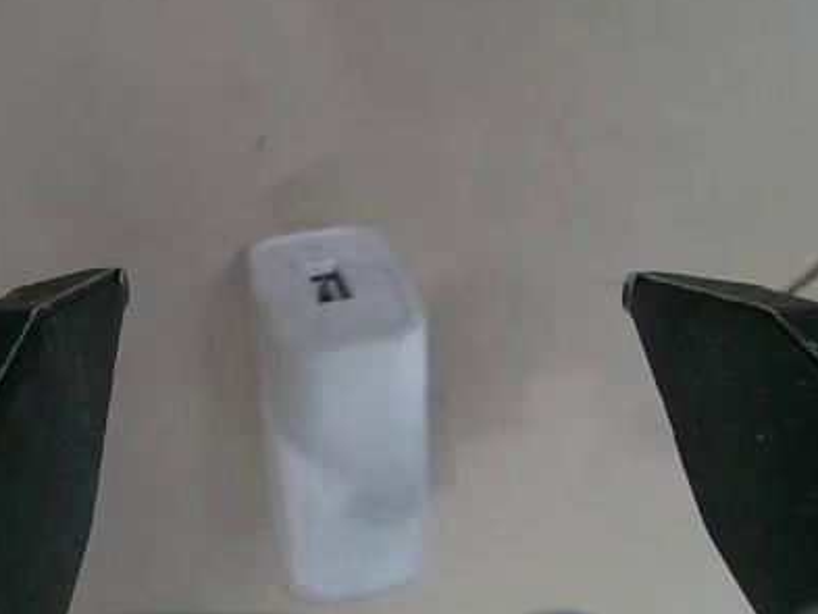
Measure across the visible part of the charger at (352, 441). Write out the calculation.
Physical size ≈ 5.9 cm
Edges: (330, 227), (368, 594)
Size in pixels = √((368 - 330)² + (594 - 227)²) = 369 px
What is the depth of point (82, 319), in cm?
8.9
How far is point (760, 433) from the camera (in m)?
0.076
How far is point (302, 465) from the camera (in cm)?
12.2
